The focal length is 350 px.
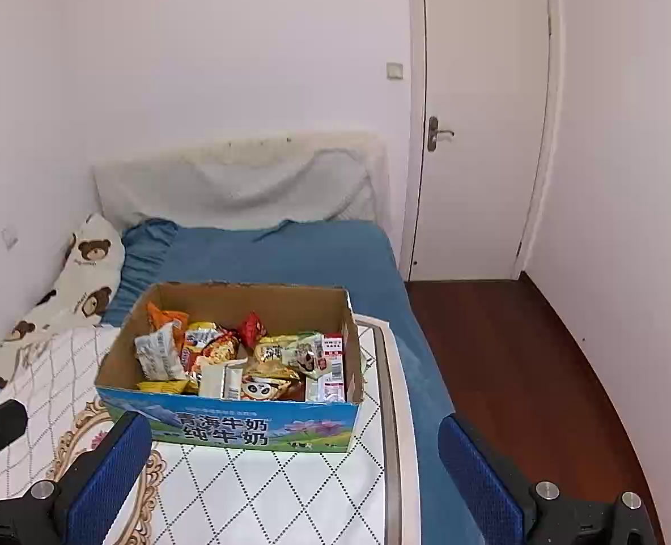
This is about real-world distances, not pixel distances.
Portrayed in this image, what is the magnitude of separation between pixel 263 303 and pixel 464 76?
159.4 centimetres

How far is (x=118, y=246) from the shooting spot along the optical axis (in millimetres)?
1377

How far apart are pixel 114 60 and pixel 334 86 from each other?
107.4cm

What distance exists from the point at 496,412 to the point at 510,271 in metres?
1.15

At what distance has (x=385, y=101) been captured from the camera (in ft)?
5.04

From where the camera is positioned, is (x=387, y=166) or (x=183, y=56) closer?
(x=183, y=56)

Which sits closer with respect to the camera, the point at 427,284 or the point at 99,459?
the point at 99,459

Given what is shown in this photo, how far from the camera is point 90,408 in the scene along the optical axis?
40.9cm

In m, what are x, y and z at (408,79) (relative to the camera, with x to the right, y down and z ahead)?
(0.376, -0.933, 1.480)

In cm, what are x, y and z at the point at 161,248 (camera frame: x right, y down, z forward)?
(-78.9, -12.4, 146.6)

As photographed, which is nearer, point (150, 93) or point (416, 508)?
point (416, 508)

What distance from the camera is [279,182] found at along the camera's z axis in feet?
5.28

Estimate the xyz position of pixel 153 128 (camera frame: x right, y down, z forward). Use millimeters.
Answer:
(-852, -734, 1443)

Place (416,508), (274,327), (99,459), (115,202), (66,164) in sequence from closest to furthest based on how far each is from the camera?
(99,459) < (416,508) < (274,327) < (66,164) < (115,202)

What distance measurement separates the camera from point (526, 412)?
1.31 metres

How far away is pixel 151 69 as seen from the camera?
1.28 metres

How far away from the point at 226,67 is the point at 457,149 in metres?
1.20

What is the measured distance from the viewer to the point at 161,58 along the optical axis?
49.95 inches

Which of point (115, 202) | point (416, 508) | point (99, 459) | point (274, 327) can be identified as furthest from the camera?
point (115, 202)

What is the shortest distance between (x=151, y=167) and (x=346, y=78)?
102.9 cm

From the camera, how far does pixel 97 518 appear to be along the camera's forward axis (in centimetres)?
5.5

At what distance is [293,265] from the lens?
54.50 inches

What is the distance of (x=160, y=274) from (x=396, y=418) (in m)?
1.21
